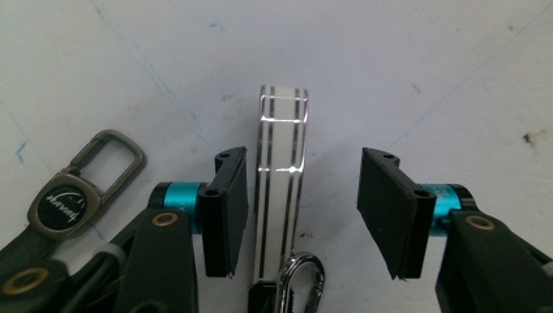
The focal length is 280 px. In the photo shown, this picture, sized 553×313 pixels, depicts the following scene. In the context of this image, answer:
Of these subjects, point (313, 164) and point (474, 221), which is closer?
point (474, 221)

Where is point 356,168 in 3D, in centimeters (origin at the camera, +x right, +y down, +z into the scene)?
(3.4, 0.5, 12.1)

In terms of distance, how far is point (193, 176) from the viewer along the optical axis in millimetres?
114

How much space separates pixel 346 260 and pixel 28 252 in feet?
0.374

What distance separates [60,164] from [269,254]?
3.50 inches

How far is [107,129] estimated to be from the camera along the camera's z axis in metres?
0.115

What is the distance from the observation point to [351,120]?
12.6cm

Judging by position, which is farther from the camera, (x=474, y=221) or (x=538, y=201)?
(x=538, y=201)

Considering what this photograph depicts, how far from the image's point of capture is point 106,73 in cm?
11.9

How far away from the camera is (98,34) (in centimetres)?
12.3

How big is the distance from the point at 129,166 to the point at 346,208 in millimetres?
88

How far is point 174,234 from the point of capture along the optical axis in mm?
62

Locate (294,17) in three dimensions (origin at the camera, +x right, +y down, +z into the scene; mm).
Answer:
(8, -65, 133)

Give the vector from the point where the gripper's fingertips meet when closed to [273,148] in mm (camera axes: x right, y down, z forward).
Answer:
(-11, -10, -17)

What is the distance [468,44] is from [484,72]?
16 millimetres

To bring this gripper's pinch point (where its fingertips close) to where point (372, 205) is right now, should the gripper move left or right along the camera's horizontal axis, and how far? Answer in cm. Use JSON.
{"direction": "right", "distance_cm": 2.0}

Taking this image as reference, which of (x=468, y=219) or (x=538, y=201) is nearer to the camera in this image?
(x=468, y=219)

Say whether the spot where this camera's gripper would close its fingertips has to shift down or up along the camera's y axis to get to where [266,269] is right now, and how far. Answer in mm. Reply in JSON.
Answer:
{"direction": "down", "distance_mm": 33}

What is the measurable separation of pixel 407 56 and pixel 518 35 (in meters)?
0.063

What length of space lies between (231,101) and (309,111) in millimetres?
34

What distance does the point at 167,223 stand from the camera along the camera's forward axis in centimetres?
6.6

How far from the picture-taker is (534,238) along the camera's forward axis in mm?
123

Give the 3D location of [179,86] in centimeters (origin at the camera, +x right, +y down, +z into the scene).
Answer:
(-4.2, -3.0, 12.1)

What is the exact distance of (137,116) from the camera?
11.7cm

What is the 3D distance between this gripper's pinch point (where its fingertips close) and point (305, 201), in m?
0.012
